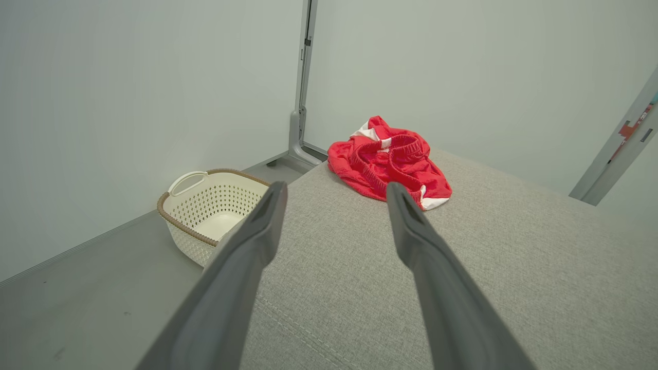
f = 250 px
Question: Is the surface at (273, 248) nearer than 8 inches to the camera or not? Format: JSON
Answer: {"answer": true}

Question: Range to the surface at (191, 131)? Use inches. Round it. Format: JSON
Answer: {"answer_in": 25}

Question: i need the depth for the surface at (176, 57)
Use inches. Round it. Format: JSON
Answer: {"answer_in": 22}

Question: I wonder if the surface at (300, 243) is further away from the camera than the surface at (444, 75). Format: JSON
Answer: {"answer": false}

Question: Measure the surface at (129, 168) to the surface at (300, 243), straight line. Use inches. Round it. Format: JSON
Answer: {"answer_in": 20}

